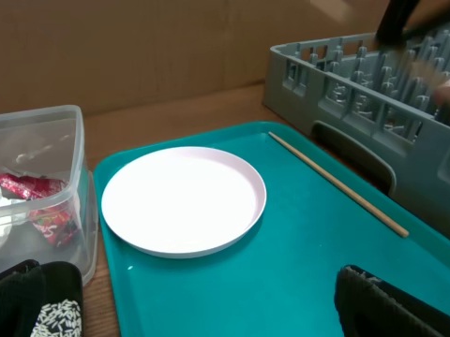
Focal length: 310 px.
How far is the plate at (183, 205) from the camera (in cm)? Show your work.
Physical size ~ 18.1 cm
Opposite edges: (102, 202), (264, 202)
Size in the image = 264 - 102 = 162 px
Distance = focal length * physical size / size in the image = 310 * 18.1 / 162 = 34.6 cm
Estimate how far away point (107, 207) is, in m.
0.338
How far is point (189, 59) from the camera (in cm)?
59.9
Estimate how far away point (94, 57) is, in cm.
53.9
